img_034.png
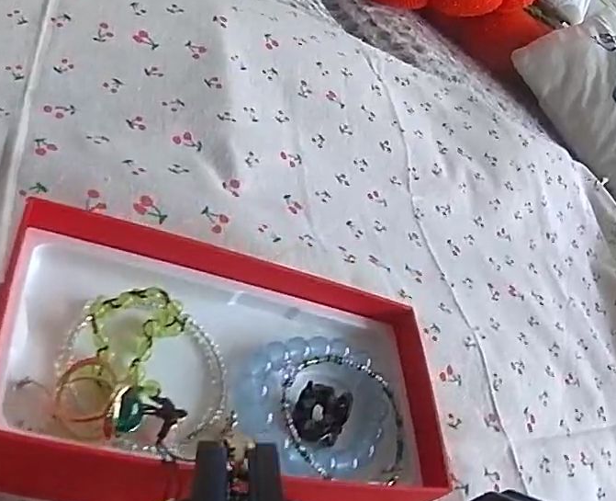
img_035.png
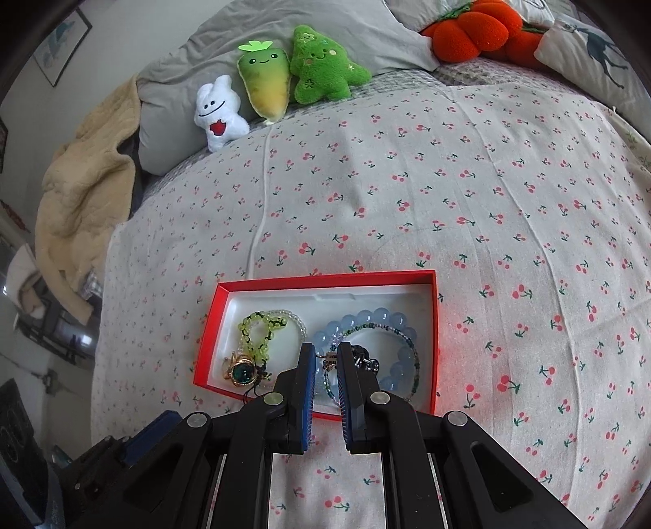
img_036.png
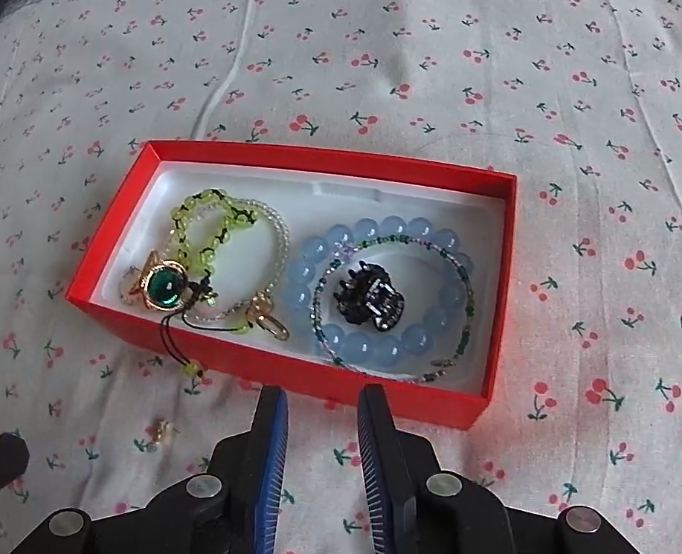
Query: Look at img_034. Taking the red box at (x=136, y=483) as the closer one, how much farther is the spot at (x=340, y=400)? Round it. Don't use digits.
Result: two inches
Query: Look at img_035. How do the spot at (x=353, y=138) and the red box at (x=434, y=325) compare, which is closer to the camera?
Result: the red box at (x=434, y=325)
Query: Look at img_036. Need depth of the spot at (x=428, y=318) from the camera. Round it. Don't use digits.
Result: seven inches
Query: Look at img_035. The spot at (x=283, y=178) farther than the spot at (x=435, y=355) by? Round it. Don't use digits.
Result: eight inches
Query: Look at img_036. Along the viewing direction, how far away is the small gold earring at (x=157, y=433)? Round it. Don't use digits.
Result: eight inches
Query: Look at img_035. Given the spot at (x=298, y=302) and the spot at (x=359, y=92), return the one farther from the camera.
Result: the spot at (x=359, y=92)
